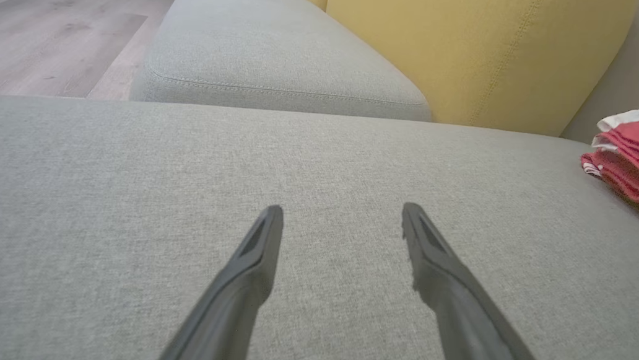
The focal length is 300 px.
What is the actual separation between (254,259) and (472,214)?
21.1 cm

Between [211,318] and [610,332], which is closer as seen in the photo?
[211,318]

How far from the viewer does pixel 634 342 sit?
0.17m

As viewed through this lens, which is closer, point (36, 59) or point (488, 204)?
point (488, 204)

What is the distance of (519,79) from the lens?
55.1 centimetres

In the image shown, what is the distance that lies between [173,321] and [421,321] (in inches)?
4.83

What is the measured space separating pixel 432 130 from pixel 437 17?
438 mm

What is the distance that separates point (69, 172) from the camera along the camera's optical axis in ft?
0.67

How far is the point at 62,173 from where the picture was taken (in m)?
0.20

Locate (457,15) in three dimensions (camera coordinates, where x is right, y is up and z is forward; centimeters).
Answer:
(29.3, 34.9, 62.3)

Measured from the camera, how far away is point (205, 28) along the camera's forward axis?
0.62 metres

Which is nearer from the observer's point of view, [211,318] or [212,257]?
[211,318]

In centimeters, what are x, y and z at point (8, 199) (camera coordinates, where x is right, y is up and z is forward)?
(-18.0, -1.1, 17.8)

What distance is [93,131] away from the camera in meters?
0.25

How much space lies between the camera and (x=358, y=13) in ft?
3.56

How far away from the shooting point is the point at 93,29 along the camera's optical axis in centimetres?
159.6

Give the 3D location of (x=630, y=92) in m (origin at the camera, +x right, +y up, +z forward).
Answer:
(0.659, 0.189, 0.577)

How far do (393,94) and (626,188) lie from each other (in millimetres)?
397

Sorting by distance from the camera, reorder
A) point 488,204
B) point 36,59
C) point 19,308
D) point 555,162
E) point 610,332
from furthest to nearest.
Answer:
point 36,59
point 555,162
point 488,204
point 610,332
point 19,308

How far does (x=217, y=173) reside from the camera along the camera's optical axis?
0.743 feet

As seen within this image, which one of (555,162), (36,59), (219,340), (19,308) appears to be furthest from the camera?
(36,59)

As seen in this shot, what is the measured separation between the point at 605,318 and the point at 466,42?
0.57 metres

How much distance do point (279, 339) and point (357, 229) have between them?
86 millimetres
